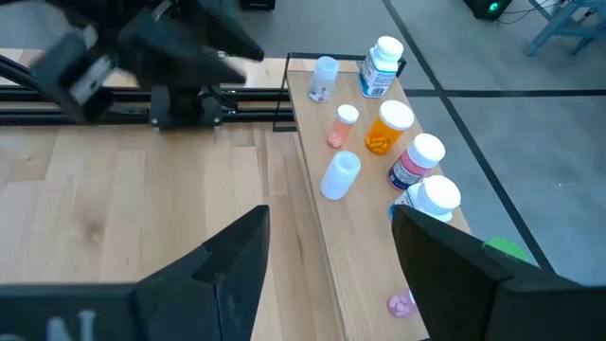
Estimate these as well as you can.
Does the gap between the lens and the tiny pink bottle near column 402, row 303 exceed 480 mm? no
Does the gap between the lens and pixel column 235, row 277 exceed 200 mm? no
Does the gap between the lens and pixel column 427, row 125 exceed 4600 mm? no
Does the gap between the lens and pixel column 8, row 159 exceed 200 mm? yes
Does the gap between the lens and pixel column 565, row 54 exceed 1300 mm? yes
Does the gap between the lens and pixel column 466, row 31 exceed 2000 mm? yes
